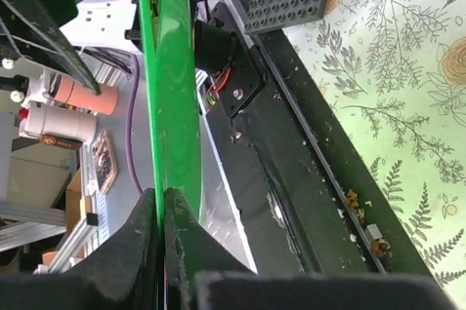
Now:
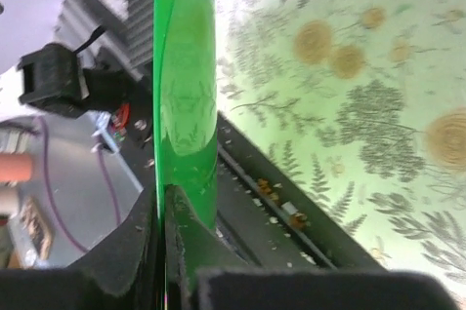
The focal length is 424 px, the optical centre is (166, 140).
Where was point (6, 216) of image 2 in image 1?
[80, 142]
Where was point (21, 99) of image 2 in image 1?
[127, 34]
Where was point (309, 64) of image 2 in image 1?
[455, 83]
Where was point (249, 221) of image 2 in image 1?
[324, 231]
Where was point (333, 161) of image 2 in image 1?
[447, 200]
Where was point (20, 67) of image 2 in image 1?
[135, 0]
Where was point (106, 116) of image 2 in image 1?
[204, 75]
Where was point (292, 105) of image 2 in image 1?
[417, 123]
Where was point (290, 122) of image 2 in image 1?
[408, 141]
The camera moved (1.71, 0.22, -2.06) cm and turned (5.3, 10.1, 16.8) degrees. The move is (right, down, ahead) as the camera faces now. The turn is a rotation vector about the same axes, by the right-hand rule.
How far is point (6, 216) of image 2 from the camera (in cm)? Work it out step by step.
Match in image 1: (80, 142)
Lens distortion: small
Without the rotation = (80, 142) rotated by (-5.3, -10.1, -16.8) degrees = (9, 220)
Disparity in y = 220 - 216 = 4 px, too small to triangulate
Depth by eye ≈ 97.5 cm
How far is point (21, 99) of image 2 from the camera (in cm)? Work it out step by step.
Match in image 1: (127, 34)
Lens distortion: small
Without the rotation = (127, 34) rotated by (-5.3, -10.1, -16.8) degrees = (28, 98)
Disparity in x = 28 - 21 = 7 px, too small to triangulate
Depth by eye ≈ 53.6 cm
